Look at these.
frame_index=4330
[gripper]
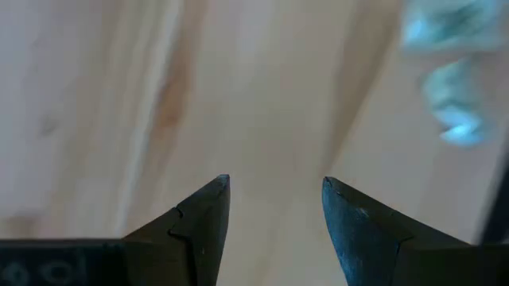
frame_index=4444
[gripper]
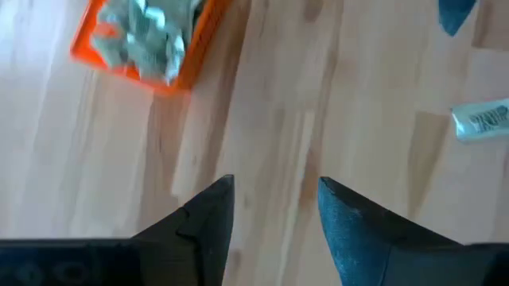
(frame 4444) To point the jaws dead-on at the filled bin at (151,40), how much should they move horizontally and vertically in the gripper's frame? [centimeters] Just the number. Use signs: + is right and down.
-10.6, -6.6
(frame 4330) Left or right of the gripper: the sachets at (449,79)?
right
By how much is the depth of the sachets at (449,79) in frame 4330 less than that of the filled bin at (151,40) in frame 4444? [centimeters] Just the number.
7.2
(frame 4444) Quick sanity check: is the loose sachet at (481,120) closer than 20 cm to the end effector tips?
no
